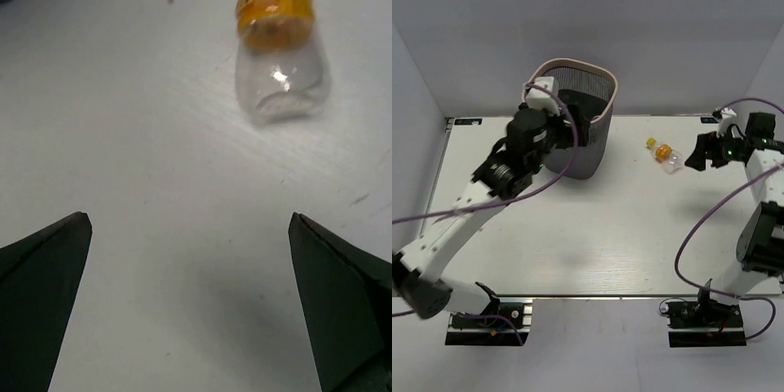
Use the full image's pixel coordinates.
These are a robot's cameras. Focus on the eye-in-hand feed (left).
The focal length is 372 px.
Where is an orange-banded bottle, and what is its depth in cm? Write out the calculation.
Location: (280, 52)
Endpoints: (239, 37), (320, 37)
Apparent size = 320 - 239 = 81 px
Actual size ≈ 6.4 cm
Depth = focal length * actual size / apparent size = 372 * 6.4 / 81 = 29.4 cm
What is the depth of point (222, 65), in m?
0.32
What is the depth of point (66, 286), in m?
0.13
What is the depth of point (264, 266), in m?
0.30
